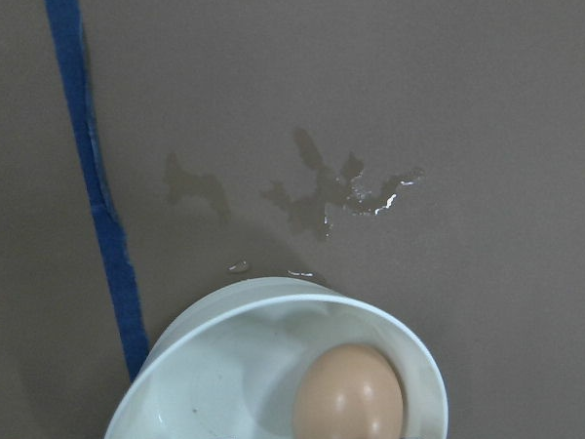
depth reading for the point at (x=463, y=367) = 227 mm.
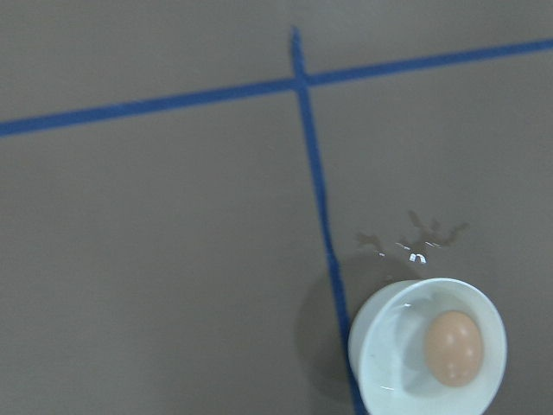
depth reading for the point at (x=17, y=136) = 264 mm.
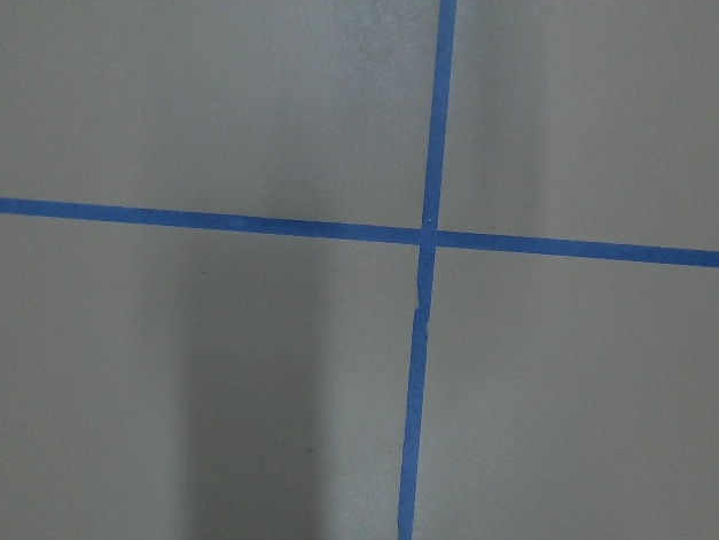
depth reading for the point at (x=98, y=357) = 341 mm.
